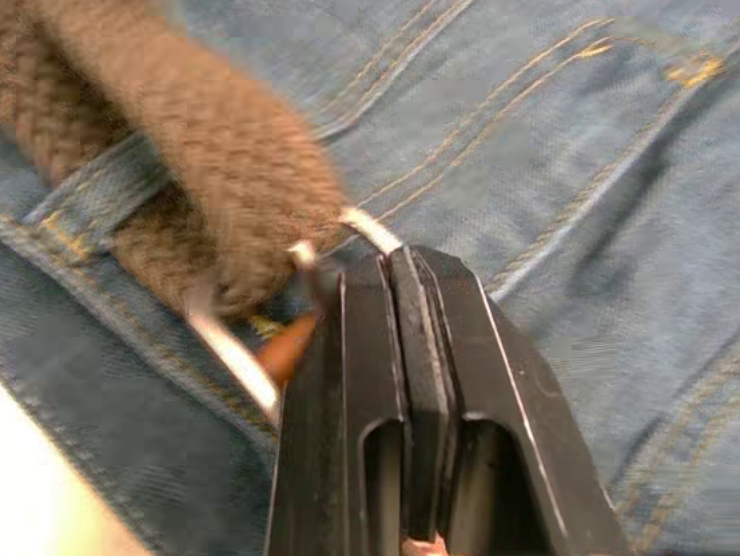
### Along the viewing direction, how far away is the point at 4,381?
10.8 centimetres.

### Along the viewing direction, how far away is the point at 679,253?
12.4 centimetres.

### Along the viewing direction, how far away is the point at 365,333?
6.7 centimetres.

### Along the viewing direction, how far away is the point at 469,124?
14.2 centimetres.

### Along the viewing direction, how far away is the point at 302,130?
9.9 centimetres.

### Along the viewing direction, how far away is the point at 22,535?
9.8 centimetres.

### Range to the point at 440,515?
6.5 centimetres.

